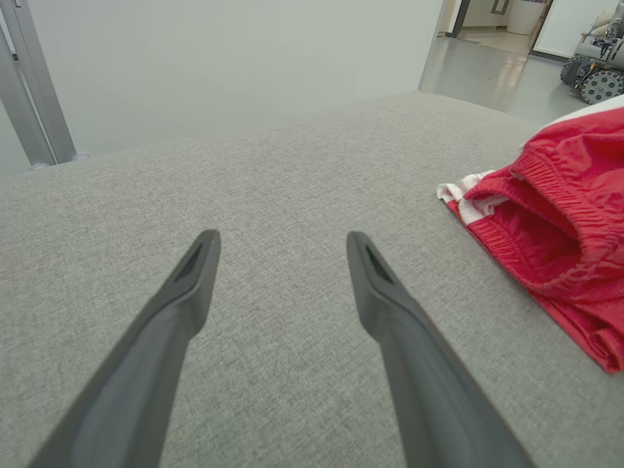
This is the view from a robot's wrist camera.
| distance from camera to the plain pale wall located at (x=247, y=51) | 0.60 metres |
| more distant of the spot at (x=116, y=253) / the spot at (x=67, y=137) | The spot at (x=67, y=137) |
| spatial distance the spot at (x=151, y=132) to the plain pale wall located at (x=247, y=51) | 0.25 metres |
